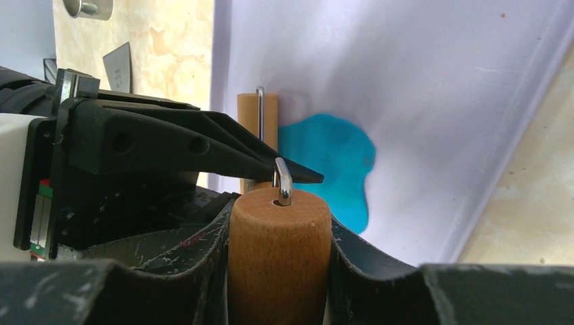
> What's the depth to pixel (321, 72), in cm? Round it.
20 cm
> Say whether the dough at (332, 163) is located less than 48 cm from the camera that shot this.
yes
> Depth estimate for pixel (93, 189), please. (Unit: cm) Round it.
11 cm
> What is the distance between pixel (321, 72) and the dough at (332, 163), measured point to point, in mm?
63 mm
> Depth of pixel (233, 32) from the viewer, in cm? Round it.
24 cm
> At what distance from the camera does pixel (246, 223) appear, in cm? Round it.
8 cm
